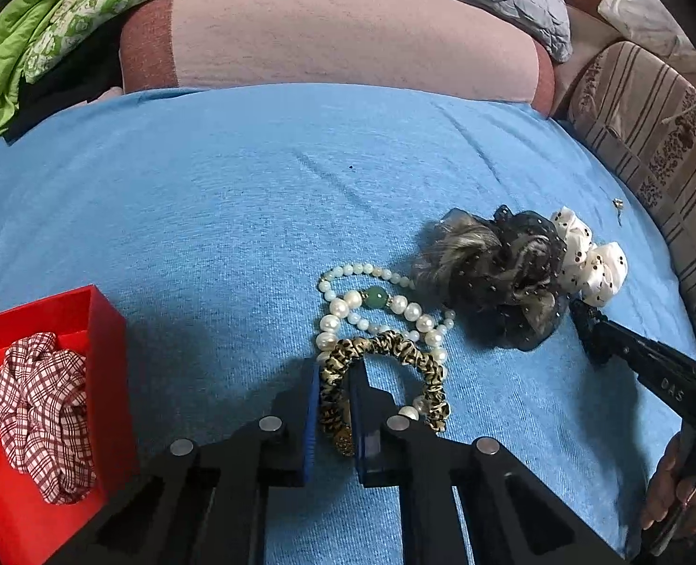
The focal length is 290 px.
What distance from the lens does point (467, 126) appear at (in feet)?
0.97

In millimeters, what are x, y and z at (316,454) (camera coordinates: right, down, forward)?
(-13, 73, 108)

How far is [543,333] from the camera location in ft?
0.39

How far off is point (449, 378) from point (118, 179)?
0.28 meters

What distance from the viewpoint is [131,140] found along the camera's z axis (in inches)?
7.89

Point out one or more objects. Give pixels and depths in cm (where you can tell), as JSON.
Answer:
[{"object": "leopard-print scrunchie", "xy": [384, 378], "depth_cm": 13.2}, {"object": "pearl bracelet", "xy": [375, 312]}, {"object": "blue bedspread", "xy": [195, 213], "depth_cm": 16.4}, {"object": "plaid scrunchie", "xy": [44, 416]}, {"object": "dark sheer scrunchie", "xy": [497, 274], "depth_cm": 11.8}]

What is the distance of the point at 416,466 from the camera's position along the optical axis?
0.197 feet

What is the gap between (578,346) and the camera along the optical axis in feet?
0.53

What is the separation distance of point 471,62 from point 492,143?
0.685 feet

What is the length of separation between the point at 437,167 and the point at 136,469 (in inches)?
11.43

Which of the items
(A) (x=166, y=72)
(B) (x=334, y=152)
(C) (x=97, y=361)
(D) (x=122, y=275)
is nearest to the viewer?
(C) (x=97, y=361)

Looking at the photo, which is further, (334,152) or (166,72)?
(166,72)

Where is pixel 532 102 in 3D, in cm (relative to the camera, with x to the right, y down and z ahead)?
(38.0, -36.8, 41.8)

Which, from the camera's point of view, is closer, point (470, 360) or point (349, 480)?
point (349, 480)

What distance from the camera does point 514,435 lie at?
0.407 feet

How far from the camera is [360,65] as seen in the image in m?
0.33

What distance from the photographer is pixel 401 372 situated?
13.4 centimetres

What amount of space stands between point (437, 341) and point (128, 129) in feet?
1.13
